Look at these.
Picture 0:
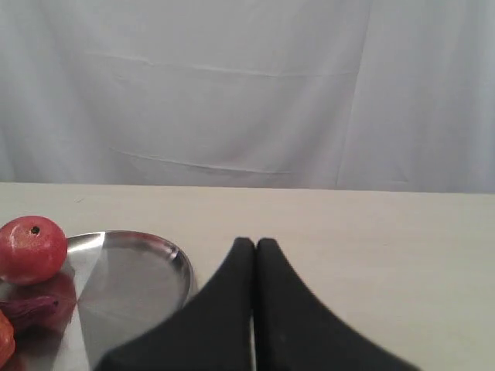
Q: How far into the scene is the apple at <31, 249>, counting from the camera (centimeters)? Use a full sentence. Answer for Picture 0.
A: The distance between the camera and the apple at <31, 249> comes out to 43 cm.
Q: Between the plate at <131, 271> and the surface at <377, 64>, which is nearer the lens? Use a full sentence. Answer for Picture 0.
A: For the surface at <377, 64> versus the plate at <131, 271>, closer to the camera is the plate at <131, 271>.
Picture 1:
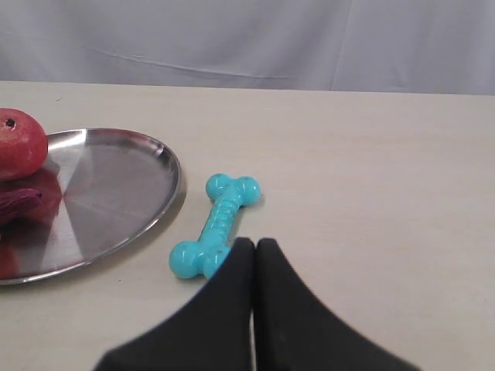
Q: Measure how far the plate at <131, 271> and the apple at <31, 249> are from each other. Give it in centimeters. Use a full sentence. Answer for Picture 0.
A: The estimated distance from the apple at <31, 249> to the plate at <131, 271> is 11 cm.
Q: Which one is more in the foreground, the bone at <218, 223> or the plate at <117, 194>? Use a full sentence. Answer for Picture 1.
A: When the bone at <218, 223> and the plate at <117, 194> are compared by distance to the camera, the closer is the bone.
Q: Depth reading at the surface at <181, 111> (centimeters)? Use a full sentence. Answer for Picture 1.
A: The distance between the lens and the surface at <181, 111> is 61 cm.
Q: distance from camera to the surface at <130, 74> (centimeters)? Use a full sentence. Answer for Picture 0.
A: The z-distance from the camera to the surface at <130, 74> is 88 cm.
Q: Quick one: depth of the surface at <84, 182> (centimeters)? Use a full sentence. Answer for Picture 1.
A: The depth of the surface at <84, 182> is 45 cm.
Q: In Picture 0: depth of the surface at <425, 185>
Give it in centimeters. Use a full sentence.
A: From the lens, the surface at <425, 185> is about 94 cm away.
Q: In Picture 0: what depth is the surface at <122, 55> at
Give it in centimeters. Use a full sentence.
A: The surface at <122, 55> is at a depth of 87 cm.
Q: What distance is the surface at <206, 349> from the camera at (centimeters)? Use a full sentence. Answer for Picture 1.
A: The camera is separated from the surface at <206, 349> by 6 cm.
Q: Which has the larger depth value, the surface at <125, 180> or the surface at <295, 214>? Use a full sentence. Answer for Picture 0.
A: As for the surface at <125, 180> and the surface at <295, 214>, the farther away is the surface at <125, 180>.
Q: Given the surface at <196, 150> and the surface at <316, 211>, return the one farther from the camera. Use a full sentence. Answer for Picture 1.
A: In terms of distance to the camera, between the surface at <196, 150> and the surface at <316, 211> the larger belongs to the surface at <196, 150>.
